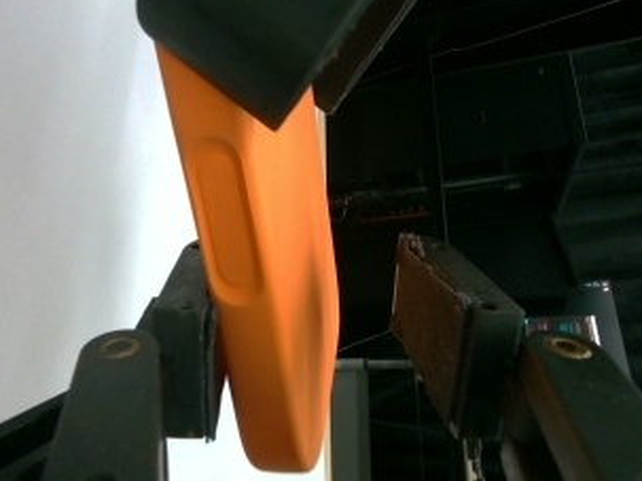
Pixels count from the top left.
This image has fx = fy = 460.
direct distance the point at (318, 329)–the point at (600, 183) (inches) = 96
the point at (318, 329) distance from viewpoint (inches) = 4
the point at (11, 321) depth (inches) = 6
